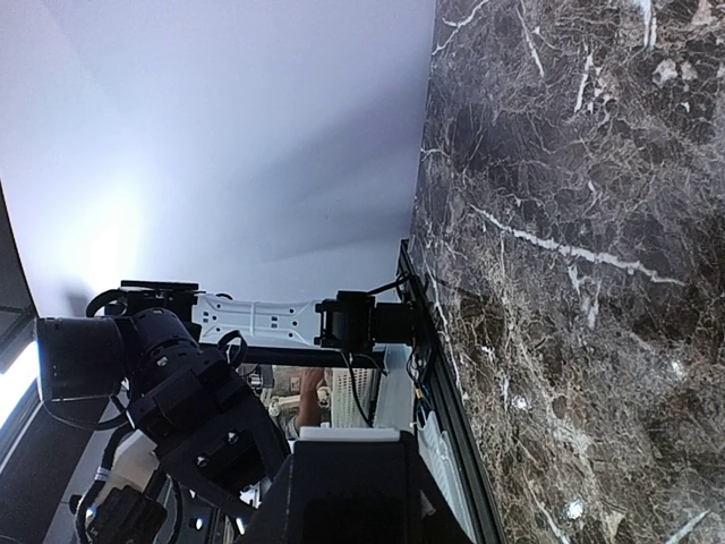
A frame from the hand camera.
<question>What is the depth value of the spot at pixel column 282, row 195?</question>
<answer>692 millimetres</answer>
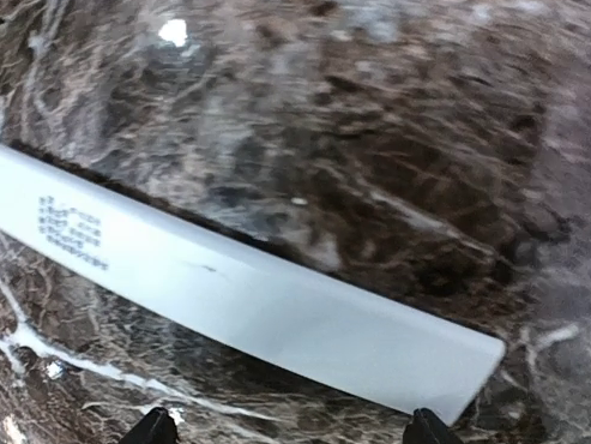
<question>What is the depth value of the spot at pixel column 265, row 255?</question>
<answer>95 millimetres</answer>
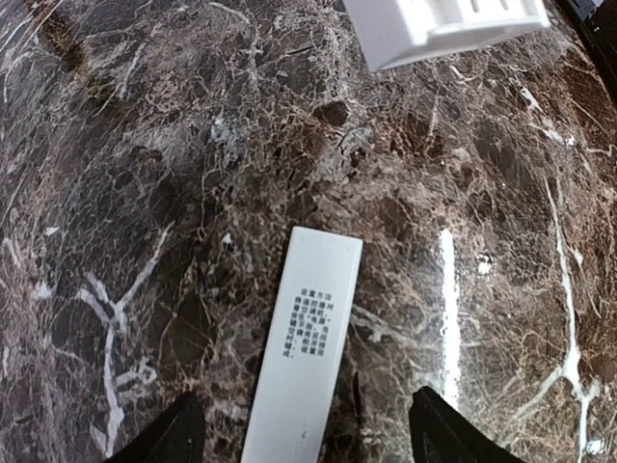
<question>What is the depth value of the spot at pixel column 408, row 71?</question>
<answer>165 millimetres</answer>
